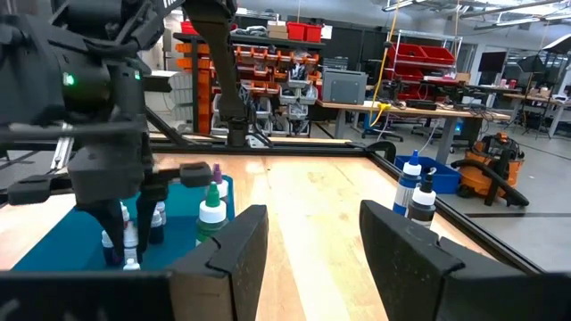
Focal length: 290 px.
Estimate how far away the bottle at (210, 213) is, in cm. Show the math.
Physical span ≈ 2.7 cm
Edges: (199, 213), (226, 213)
Apparent span = 226 - 199 = 27 px
Depth = focal length · physical span / apparent span = 290 · 2.7 / 27 = 29.0 cm
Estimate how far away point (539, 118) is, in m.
4.64
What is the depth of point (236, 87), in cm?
64.6
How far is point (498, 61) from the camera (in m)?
3.12
